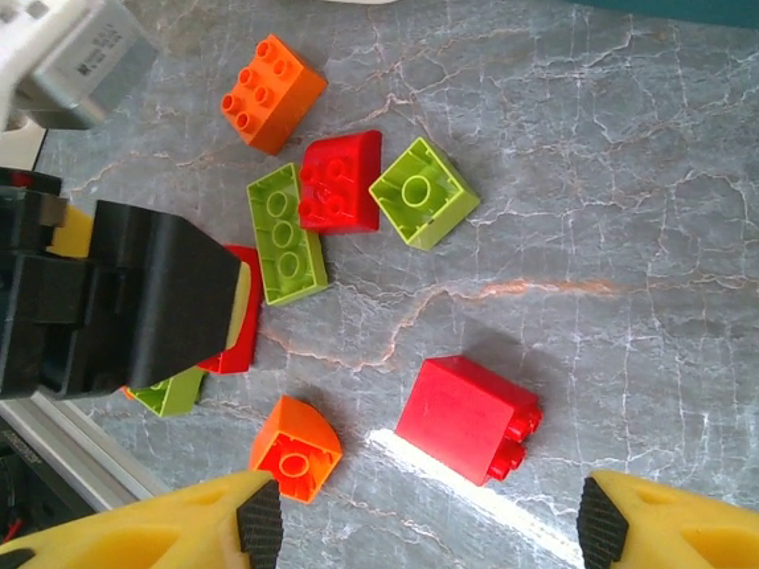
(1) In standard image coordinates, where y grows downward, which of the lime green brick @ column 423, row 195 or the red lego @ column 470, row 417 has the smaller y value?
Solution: the lime green brick
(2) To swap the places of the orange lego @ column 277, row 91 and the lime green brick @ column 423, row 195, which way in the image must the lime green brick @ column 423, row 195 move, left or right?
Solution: left
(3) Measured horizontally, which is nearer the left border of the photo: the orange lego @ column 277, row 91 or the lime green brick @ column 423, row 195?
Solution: the orange lego
